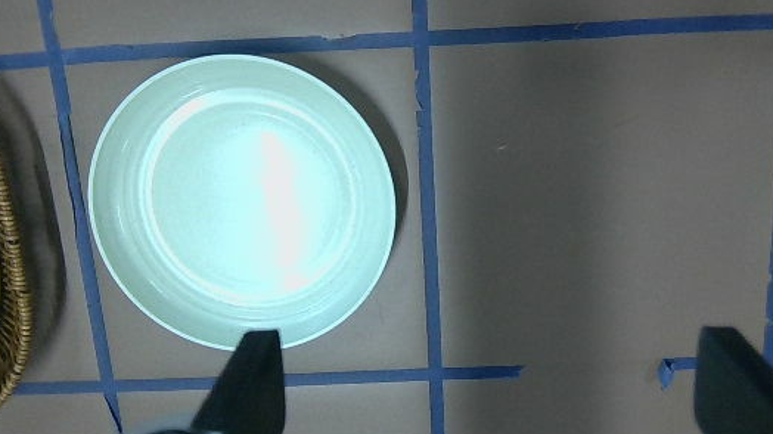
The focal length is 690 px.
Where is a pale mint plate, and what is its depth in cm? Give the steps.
Location: (244, 207)
Opposite edges: (89, 201), (394, 201)
Size in pixels = 394 - 89 = 305 px
Physical size ≈ 19.8 cm
Depth = focal length · physical size / size in pixels = 690 · 19.8 / 305 = 44.8 cm
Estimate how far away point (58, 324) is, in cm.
49.0
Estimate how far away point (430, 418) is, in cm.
50.4
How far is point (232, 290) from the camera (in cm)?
47.3
